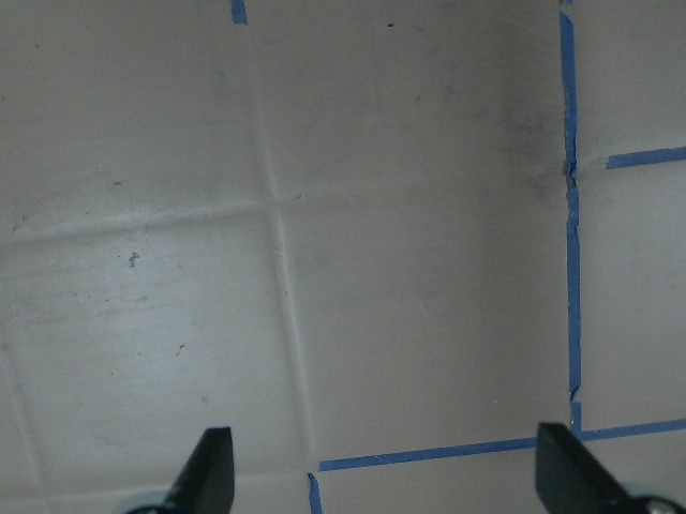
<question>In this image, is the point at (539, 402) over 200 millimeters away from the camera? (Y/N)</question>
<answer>Y</answer>
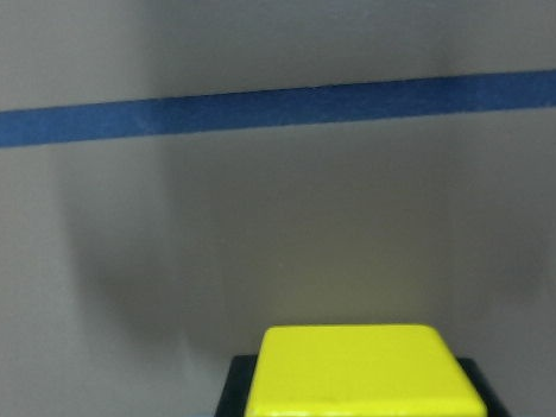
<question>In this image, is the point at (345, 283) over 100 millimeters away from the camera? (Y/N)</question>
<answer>Y</answer>
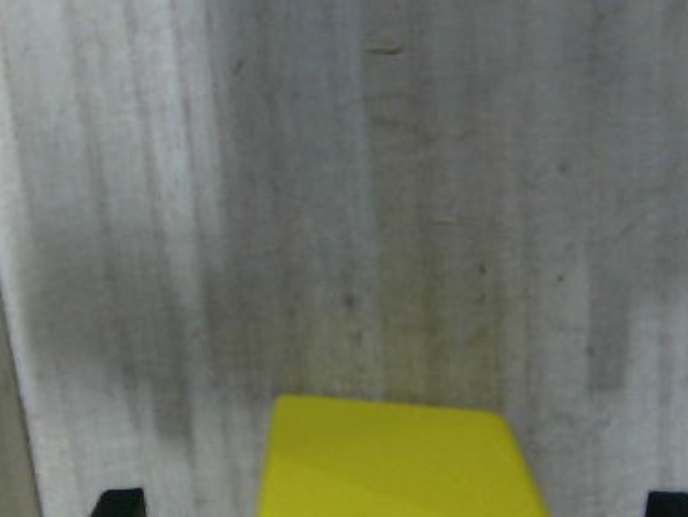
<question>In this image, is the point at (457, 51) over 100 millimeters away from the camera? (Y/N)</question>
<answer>Y</answer>
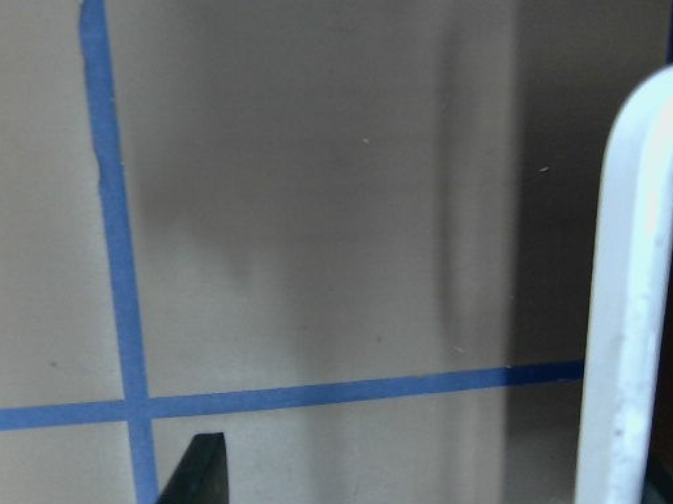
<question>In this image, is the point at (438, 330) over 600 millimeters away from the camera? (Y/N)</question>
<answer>N</answer>
